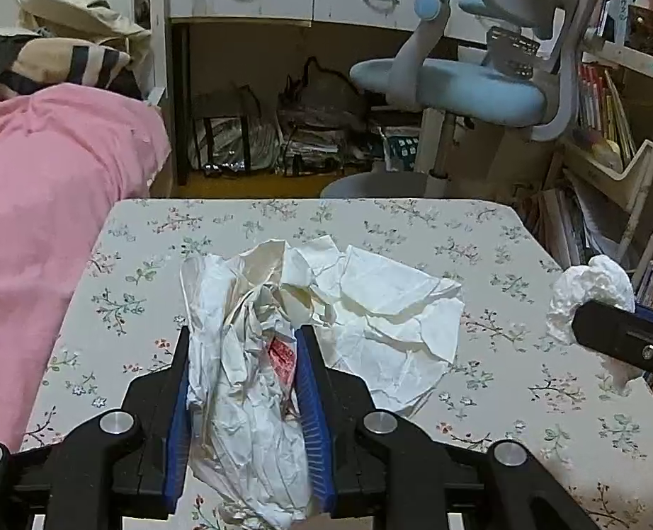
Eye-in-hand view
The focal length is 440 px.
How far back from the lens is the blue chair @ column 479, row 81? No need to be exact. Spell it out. Seventy-one centimetres.
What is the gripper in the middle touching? crumpled white paper-like material
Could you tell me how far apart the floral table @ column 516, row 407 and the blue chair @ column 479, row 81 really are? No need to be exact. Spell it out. Sixty-one centimetres.
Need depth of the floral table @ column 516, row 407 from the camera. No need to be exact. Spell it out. Thirty centimetres.
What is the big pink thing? It looks like bedding on a bed.
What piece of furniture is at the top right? a light-blue chair
